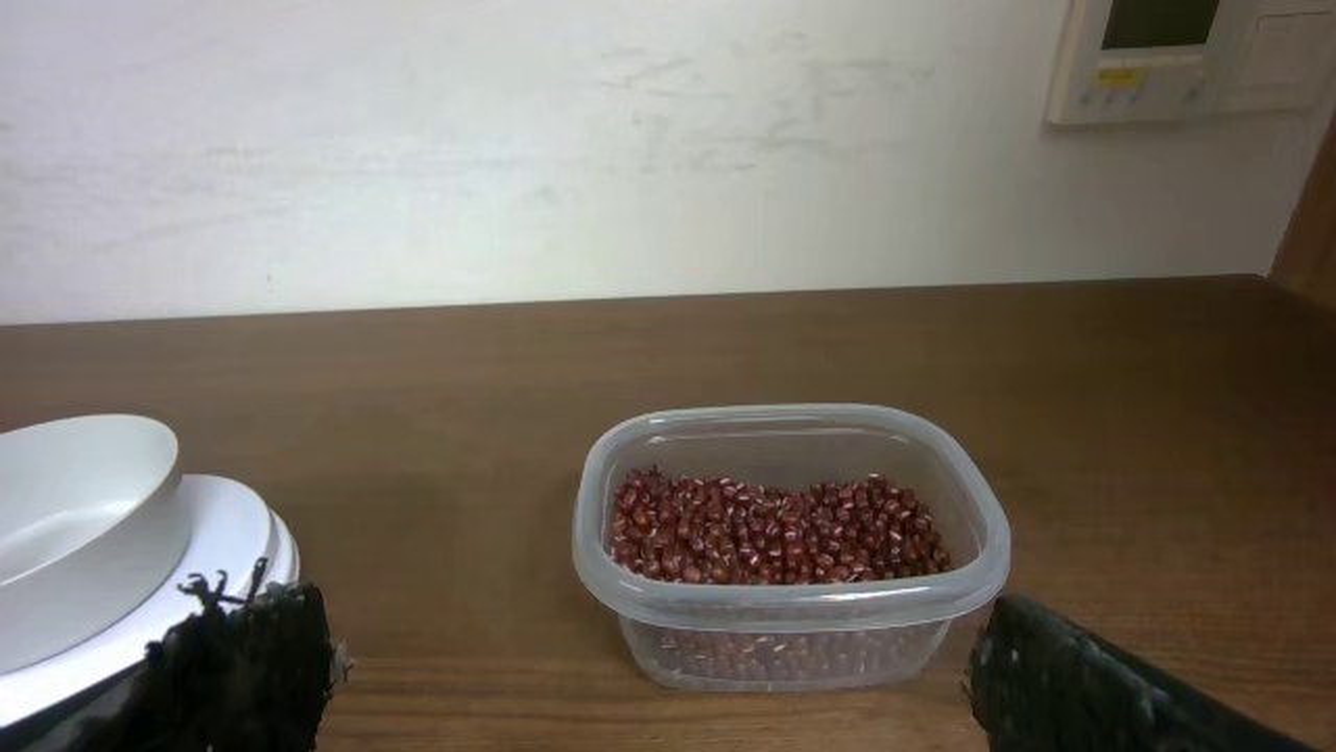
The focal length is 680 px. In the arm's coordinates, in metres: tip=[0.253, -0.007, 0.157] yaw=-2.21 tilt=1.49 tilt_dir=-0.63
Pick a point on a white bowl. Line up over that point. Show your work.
White bowl: pixel (76, 456)
Spot straight below the gripper: below the picture
Gap right in the picture ≈ -0.280 m
Gap up in the picture ≈ 0.184 m
Picture right, in the arm's axes = (cos(yaw), sin(yaw)) = (cos(-2.21), sin(-2.21)) = (-0.597, -0.803)
Picture up, in the arm's axes = (-sin(yaw), cos(yaw)) = (0.803, -0.597)
Move = gap right × picture right + gap up × picture up = -0.280 × (-0.597, -0.803) + 0.184 × (0.803, -0.597) = (0.315, 0.115) m
Target = tip + move = (0.253, -0.007) + (0.315, 0.115) = (0.568, 0.108) m
Distance to move = √(0.315² + 0.115²) = 0.335 m
Lined up already (within 0.02 m)? 0.335 ≥ 0.02, so no
